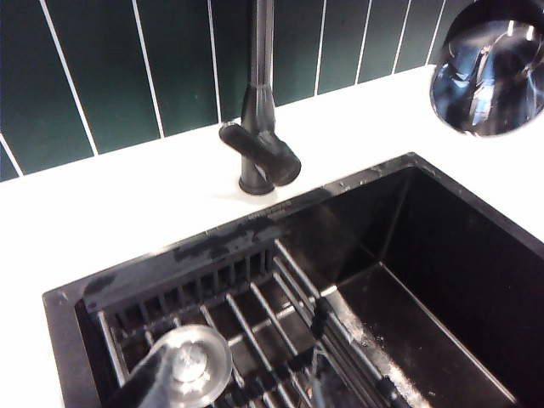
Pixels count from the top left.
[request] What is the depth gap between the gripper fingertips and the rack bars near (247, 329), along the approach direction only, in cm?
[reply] 24 cm
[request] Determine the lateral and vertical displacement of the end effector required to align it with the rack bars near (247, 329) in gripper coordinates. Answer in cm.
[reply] left by 3 cm and down by 25 cm
